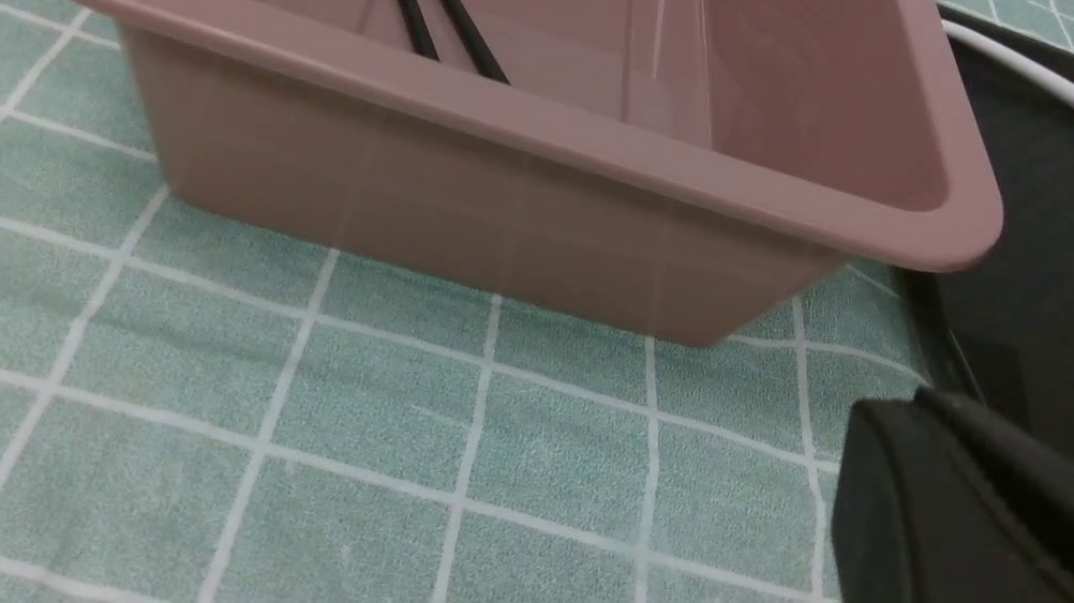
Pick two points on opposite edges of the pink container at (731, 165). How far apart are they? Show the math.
True size ≈ 21.3 cm
Edges: (139, 88), (963, 88)
Size in the image = 963 - 139 = 824 px
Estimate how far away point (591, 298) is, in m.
0.283
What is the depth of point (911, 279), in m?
0.363
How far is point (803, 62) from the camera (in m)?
0.331
